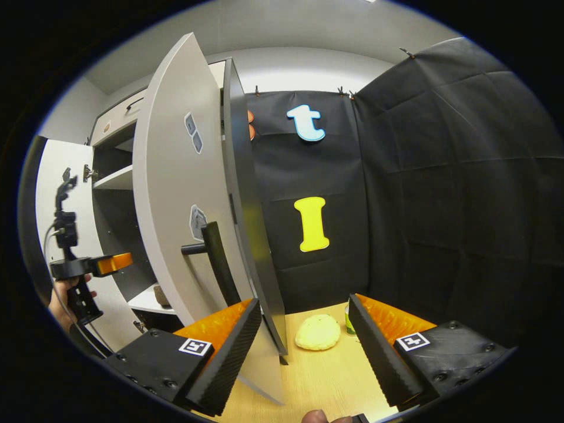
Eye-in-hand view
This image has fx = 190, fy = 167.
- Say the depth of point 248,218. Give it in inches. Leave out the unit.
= 16
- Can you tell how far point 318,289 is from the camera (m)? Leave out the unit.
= 1.00
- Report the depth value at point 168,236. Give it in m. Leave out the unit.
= 0.13
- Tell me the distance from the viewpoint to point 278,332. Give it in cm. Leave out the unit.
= 41
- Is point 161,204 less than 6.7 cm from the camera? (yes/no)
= No
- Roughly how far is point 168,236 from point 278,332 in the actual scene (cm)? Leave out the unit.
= 45
